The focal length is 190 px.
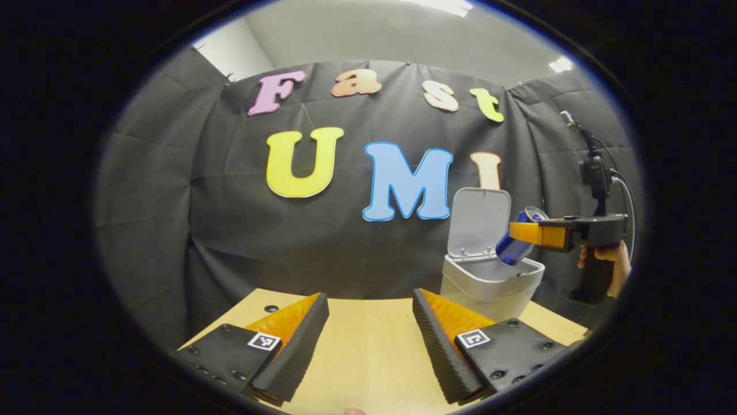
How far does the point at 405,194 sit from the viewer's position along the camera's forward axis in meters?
0.700

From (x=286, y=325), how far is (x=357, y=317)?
62.7 cm

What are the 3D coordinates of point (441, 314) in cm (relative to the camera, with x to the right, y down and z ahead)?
(4.9, 7.7, 9.6)

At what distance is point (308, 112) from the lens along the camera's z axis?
2.276 ft

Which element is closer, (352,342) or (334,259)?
(352,342)

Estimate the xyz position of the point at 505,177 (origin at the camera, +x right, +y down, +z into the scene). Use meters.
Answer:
(0.717, -0.197, 0.741)

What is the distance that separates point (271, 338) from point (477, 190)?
1.707 feet

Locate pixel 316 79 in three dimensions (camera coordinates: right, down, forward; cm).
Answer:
(-26.0, -77.1, 70.0)

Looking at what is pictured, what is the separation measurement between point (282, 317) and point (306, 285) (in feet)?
2.329

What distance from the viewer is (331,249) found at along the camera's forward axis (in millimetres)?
693

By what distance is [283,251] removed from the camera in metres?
0.681

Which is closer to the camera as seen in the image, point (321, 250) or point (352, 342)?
point (352, 342)

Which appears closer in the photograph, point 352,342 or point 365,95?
point 352,342

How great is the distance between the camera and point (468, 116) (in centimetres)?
73.6

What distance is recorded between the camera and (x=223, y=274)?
2.165 feet

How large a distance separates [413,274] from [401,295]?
130 millimetres

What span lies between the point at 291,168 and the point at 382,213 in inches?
16.32

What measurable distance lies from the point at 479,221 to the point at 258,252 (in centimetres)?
82.8

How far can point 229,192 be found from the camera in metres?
0.659

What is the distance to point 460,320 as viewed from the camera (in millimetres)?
84

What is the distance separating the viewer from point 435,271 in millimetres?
734
